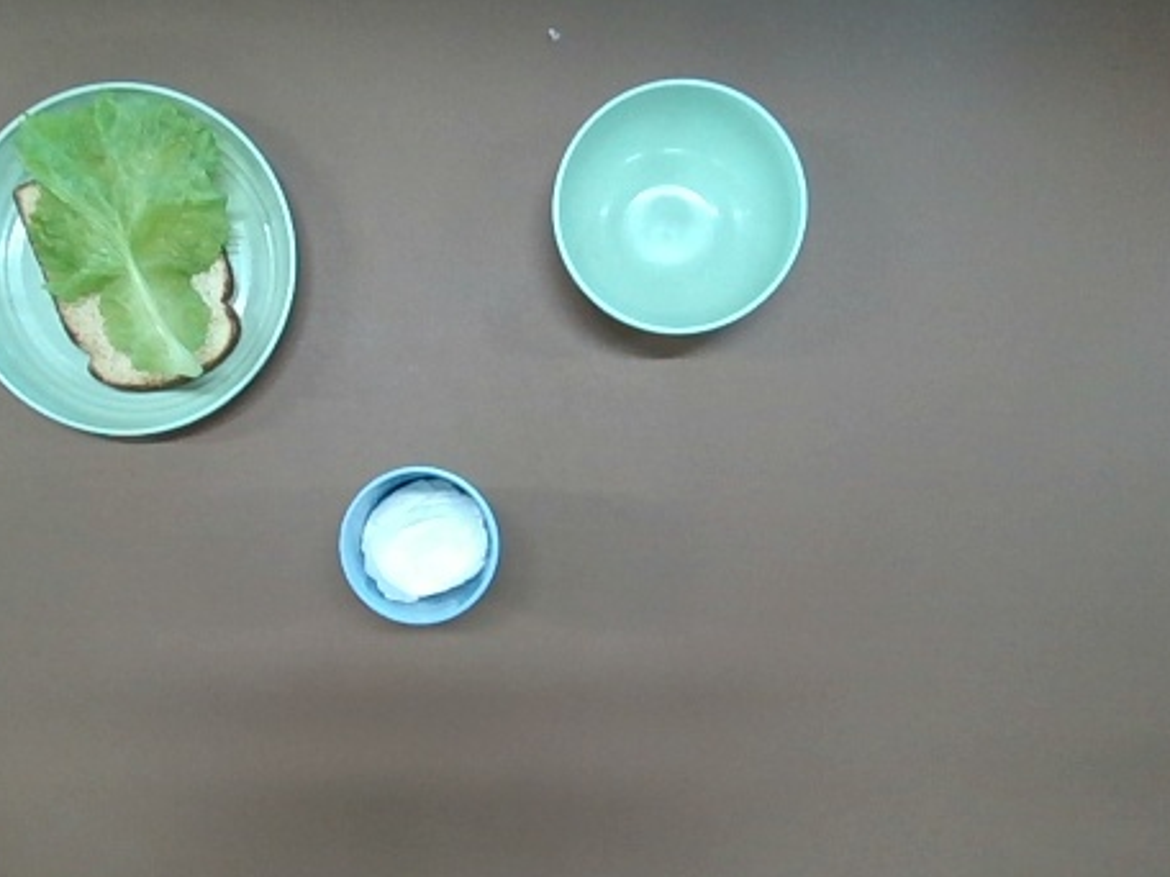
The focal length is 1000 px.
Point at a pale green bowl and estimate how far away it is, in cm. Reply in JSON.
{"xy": [678, 201], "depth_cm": 56.7}
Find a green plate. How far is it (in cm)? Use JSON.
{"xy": [6, 309], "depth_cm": 57.8}
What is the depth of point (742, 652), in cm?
59.5
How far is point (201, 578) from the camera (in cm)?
60.1
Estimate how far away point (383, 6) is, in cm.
57.6
